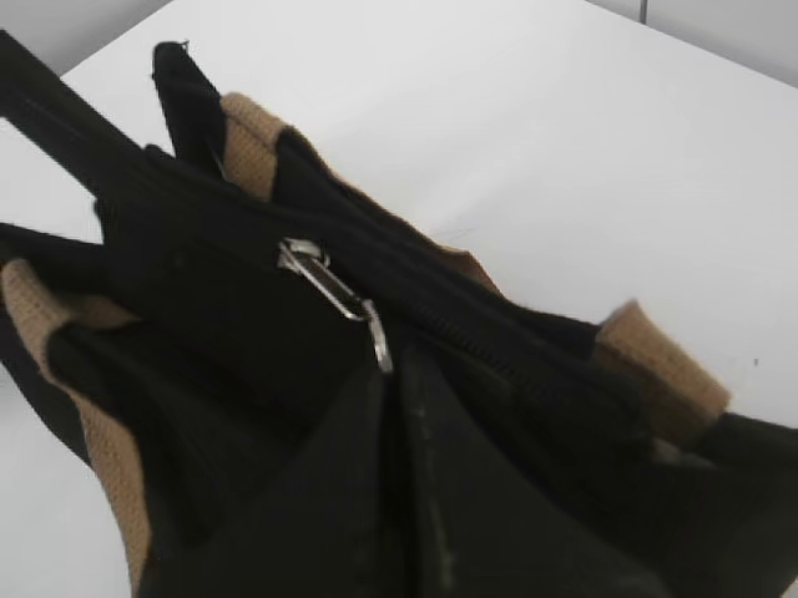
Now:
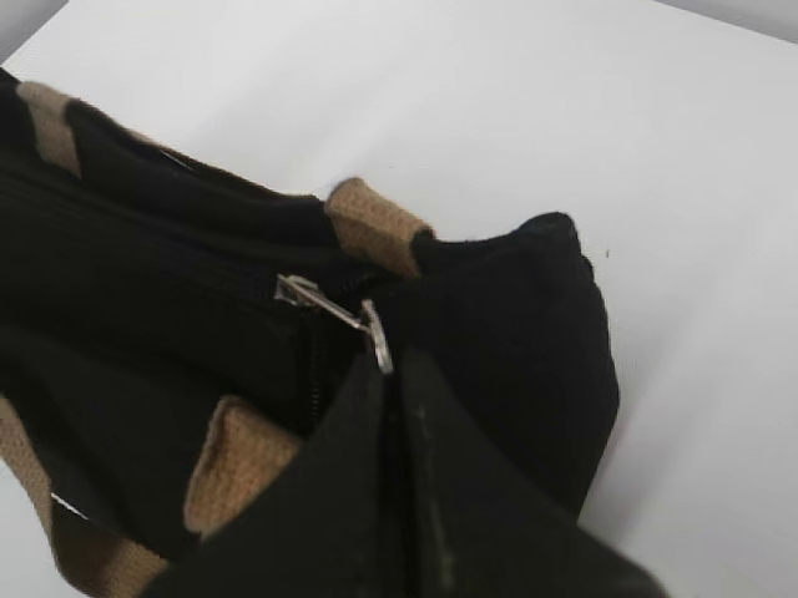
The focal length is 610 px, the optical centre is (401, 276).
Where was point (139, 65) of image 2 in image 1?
[229, 72]
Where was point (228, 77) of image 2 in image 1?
[326, 99]
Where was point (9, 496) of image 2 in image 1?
[33, 527]
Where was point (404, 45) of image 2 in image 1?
[523, 93]
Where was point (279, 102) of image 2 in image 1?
[381, 133]
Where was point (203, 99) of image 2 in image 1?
[297, 117]
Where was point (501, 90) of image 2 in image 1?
[633, 156]
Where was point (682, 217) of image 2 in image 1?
out of view
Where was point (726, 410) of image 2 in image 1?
out of view
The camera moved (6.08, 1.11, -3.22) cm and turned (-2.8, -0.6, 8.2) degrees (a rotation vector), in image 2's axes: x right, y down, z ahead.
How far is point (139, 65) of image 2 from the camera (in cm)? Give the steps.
Same point in image 1: (229, 72)
Lens distortion: small
With the camera's turn undone = (229, 72) rotated by (2.8, 0.6, -8.2) degrees = (203, 66)
Disparity in x = 203 - 139 = 64 px
Pixels from centre = 203 - 401 = -198 px
Depth = (focal length × move right - pixels from centre × move ahead) / disparity = (610 × 6.08 - (-198) × (-3.22)) / 64 = (3708.8 - 637.56) / 64 = 3071.24 / 64 = 48.0 cm
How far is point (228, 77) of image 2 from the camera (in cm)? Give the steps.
Same point in image 1: (326, 99)
Lens distortion: small
With the camera's turn undone = (326, 99) rotated by (2.8, 0.6, -8.2) degrees = (304, 79)
Disparity in x = 304 - 228 = 76 px
Pixels from centre = 304 - 401 = -97 px
Depth = (focal length × move right - pixels from centre × move ahead) / disparity = (610 × 6.08 - (-97) × (-3.22)) / 76 = (3708.8 - 312.34) / 76 = 3396.46 / 76 = 44.7 cm
